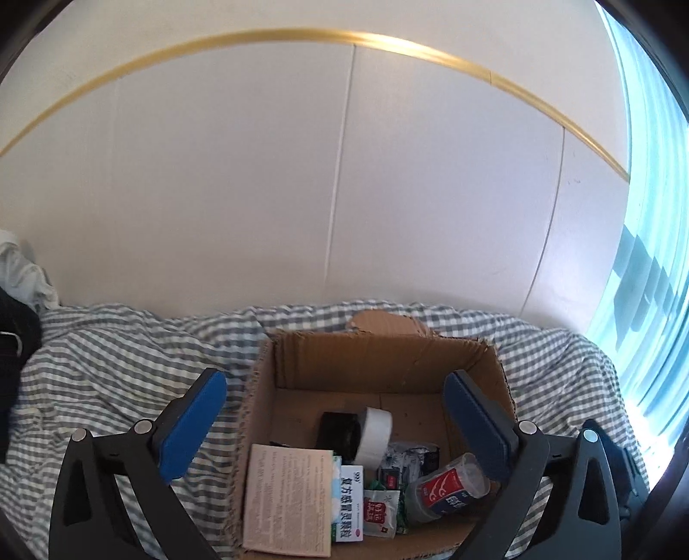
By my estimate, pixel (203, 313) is 423 millimeters from the camera.
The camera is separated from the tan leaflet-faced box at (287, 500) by 169 millimeters.
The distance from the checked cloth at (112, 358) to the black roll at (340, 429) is 354 millimeters.
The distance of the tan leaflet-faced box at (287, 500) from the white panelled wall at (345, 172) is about 372 millimeters.
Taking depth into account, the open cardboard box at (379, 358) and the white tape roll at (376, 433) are 88 millimeters apart.
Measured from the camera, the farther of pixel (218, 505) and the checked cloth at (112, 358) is the checked cloth at (112, 358).
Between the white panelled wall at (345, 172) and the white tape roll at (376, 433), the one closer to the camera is the white tape roll.
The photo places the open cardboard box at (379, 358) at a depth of 299 millimeters.
